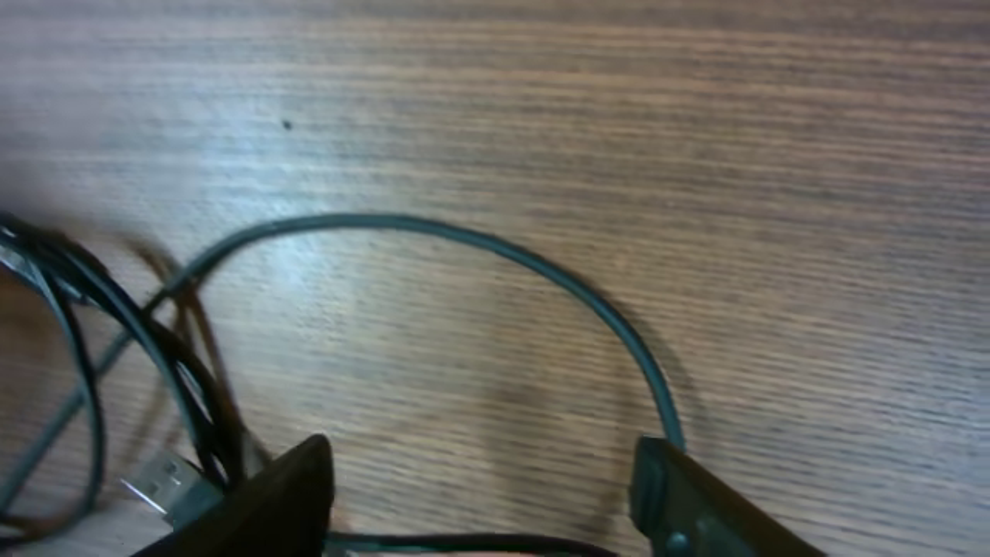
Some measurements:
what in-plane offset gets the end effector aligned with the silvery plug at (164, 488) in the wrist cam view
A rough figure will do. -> 9 cm to the left, 4 cm down
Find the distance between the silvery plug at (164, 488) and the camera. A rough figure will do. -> roughly 14 cm
